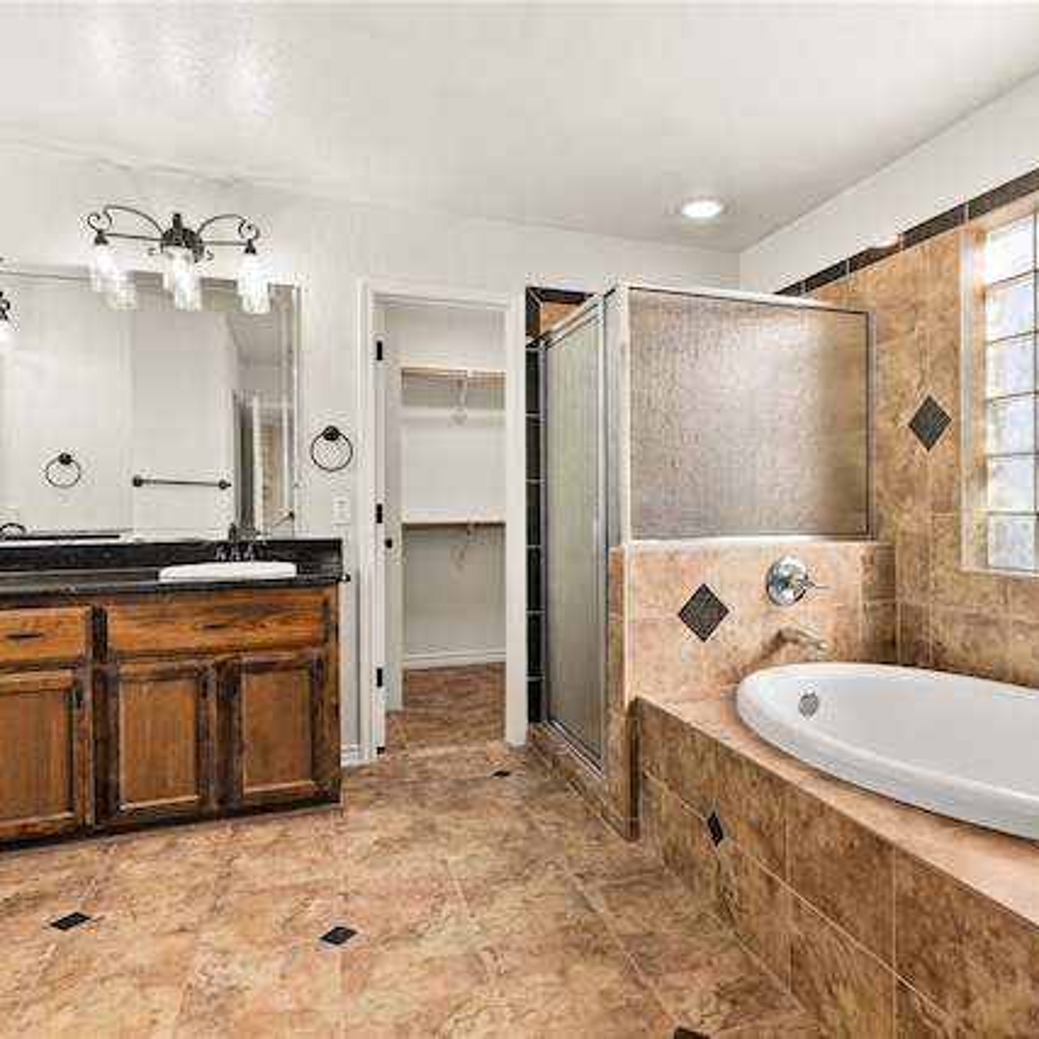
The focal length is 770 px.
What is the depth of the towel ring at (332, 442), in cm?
321.7
